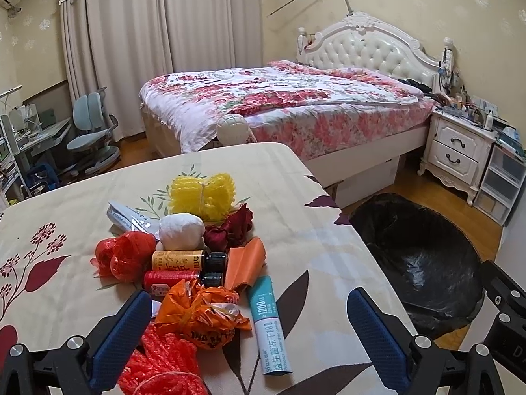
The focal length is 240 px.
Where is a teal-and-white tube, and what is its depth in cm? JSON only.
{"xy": [271, 328], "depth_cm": 16.4}
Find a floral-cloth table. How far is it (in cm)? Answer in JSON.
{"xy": [52, 214], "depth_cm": 33.1}
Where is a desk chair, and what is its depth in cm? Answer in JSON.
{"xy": [92, 127], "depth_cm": 196.8}
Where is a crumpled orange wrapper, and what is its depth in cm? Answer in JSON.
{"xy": [202, 317], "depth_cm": 14.4}
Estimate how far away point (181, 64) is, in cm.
235.5
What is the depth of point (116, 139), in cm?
246.1
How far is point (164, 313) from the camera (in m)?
0.14
